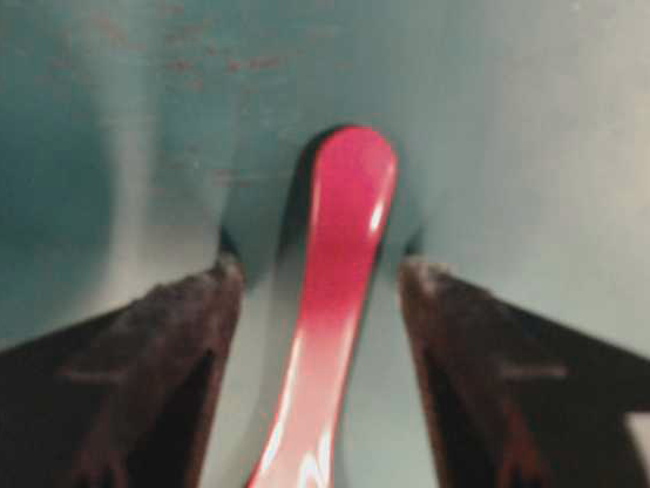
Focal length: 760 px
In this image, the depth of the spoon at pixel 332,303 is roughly eighteen centimetres.
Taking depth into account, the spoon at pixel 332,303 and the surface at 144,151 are five centimetres apart.
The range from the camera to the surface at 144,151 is seventeen centimetres.
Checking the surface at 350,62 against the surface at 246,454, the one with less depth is the surface at 350,62.
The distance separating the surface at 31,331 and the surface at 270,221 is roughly six centimetres.
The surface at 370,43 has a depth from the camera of sixteen centimetres.
